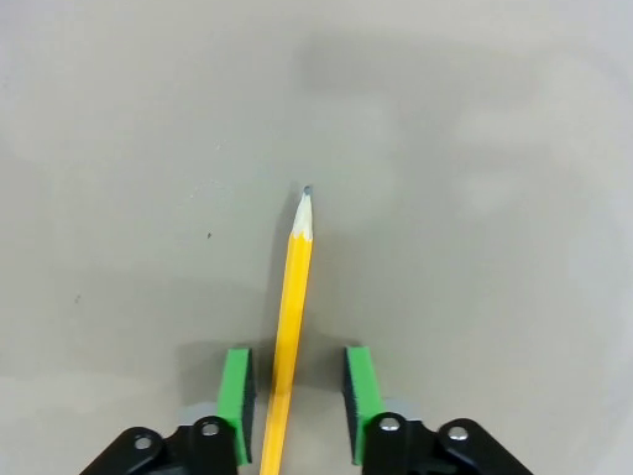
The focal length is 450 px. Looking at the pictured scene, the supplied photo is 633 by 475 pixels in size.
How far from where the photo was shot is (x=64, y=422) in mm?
167

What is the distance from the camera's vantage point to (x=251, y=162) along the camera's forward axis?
0.14 meters

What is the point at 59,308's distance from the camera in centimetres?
15.3

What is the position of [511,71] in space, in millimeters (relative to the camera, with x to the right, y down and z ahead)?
(66, -56, 136)

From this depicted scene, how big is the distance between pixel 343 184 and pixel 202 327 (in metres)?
0.07

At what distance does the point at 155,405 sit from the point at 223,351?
0.133 feet

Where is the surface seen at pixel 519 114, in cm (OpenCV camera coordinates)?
(7.0, -4.2, 13.9)

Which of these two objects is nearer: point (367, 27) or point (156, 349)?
point (367, 27)

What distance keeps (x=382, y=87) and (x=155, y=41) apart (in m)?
0.07

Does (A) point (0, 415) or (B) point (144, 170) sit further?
(A) point (0, 415)

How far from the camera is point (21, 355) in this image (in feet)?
0.52

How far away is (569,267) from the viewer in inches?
6.06

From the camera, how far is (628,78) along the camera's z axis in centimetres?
13.6

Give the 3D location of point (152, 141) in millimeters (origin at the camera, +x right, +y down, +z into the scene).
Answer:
(-54, -32, 139)

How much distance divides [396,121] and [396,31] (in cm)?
3.0

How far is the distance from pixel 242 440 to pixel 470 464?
5.8 centimetres

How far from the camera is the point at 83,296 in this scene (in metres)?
0.15

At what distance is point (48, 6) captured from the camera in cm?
12.5

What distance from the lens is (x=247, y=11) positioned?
130 millimetres

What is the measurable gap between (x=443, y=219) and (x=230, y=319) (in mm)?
82
